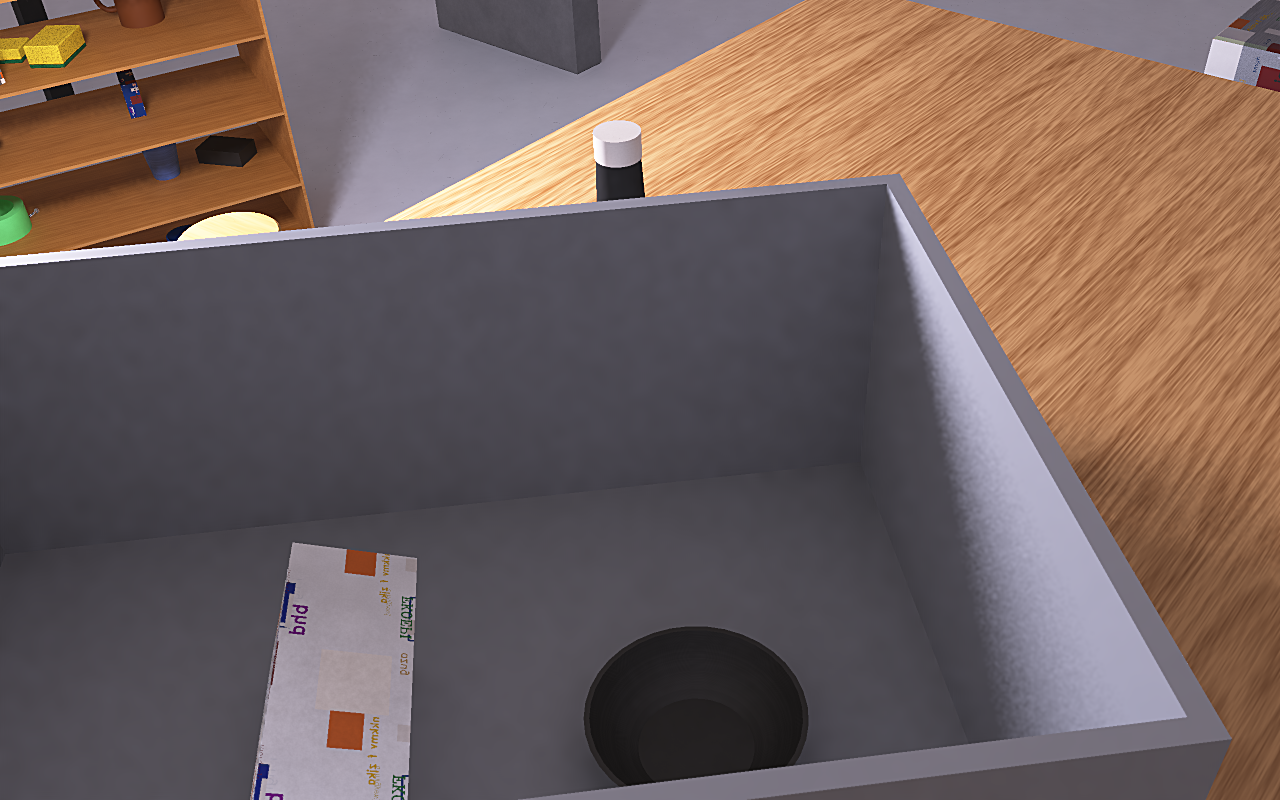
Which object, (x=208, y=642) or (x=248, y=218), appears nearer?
(x=208, y=642)

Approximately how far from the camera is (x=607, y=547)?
2.600 feet

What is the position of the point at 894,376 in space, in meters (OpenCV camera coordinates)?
(0.154, -0.014, 0.738)

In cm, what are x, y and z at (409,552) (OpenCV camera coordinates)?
(-15.1, 10.0, 79.6)

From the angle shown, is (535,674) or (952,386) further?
(535,674)

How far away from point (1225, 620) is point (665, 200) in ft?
1.368

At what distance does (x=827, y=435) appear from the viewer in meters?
0.828

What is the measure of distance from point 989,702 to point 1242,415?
38.3 centimetres

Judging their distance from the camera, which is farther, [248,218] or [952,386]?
[248,218]

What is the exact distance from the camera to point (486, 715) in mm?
693

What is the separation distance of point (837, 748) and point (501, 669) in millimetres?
199

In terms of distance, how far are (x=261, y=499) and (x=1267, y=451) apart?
2.249ft

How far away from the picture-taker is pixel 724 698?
688 millimetres

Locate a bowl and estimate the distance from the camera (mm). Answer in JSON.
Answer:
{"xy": [694, 708], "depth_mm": 686}

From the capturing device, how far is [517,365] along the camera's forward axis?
0.762 m

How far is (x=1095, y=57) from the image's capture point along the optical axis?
135.6 centimetres

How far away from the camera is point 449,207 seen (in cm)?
115.4

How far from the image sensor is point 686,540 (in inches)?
31.28
